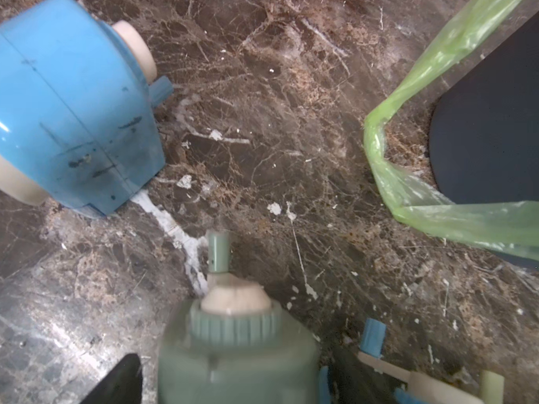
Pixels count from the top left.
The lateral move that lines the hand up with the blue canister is 7 centimeters left.
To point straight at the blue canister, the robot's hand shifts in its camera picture up.
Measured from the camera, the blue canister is 9 centimeters away.
